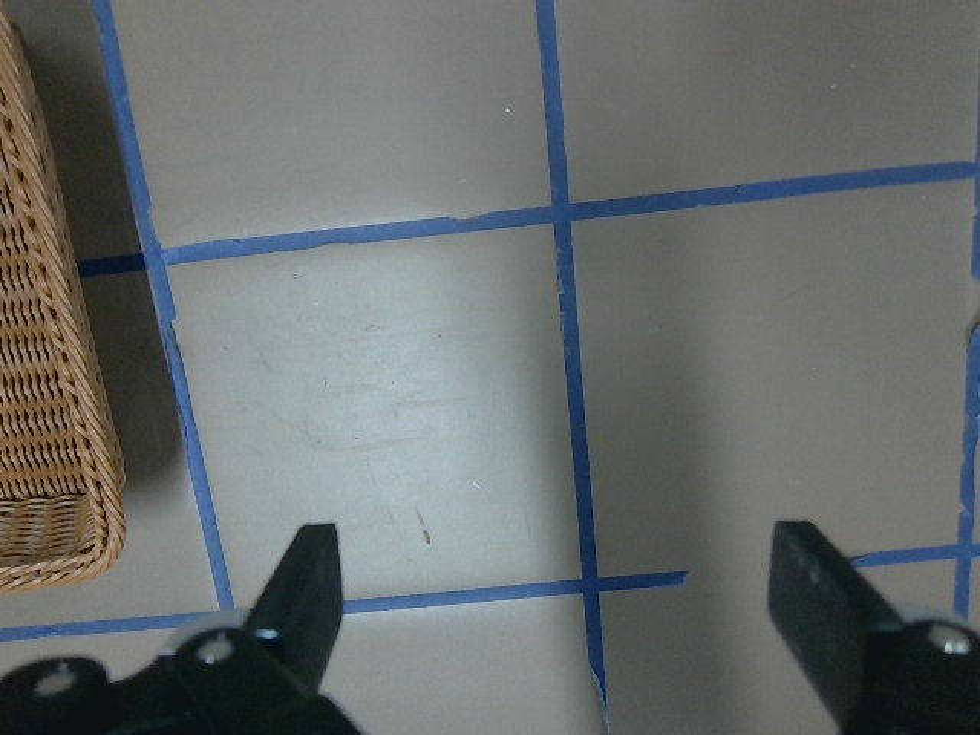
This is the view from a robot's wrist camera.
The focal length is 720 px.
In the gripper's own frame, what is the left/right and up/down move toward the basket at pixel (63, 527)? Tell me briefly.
Move the gripper 27.2 cm left and 10.7 cm down.
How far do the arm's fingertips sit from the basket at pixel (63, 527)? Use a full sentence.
The Euclidean distance from the gripper fingertips to the basket at pixel (63, 527) is 37.3 cm.
